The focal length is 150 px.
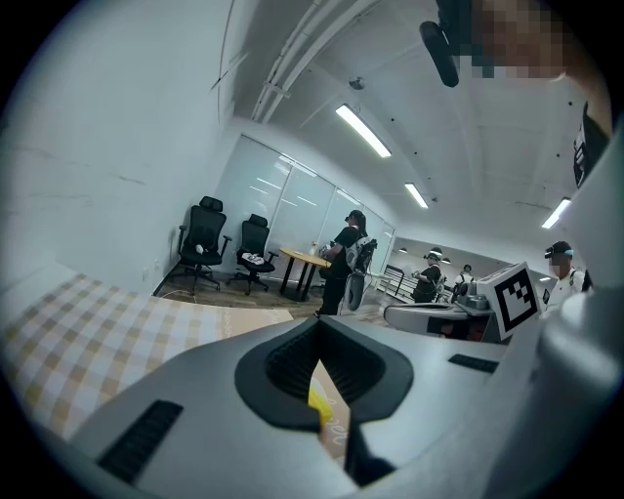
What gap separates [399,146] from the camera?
257.4 cm

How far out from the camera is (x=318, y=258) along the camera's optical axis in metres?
2.824

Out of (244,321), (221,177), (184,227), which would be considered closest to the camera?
(244,321)

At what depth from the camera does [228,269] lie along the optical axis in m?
2.332

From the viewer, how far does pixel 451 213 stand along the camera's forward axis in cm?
357.6

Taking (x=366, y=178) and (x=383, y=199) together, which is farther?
(x=383, y=199)

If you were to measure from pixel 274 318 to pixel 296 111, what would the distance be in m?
3.408

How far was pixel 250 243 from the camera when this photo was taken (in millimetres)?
2283

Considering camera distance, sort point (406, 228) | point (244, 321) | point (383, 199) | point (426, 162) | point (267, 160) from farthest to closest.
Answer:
point (406, 228), point (383, 199), point (426, 162), point (267, 160), point (244, 321)

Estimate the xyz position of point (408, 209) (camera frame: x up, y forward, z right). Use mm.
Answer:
(1395, 4516, 3382)

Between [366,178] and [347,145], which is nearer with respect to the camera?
[347,145]

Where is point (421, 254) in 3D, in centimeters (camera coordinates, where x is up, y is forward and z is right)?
(-18.6, 438.7, 375.4)

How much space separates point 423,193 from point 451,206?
101.6 cm

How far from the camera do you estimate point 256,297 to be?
2009mm

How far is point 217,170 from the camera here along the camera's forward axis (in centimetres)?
192.9

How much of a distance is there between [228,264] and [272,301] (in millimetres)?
1012

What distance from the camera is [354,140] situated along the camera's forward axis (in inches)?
100.13

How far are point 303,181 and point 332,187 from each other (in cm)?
73.4

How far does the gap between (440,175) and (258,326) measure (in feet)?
15.435

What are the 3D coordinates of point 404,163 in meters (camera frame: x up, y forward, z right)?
(2.061, 2.879, 2.220)

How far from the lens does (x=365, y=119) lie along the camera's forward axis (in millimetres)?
2092

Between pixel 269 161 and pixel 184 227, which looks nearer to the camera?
pixel 184 227

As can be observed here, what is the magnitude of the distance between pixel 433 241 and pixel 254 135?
5.477 metres
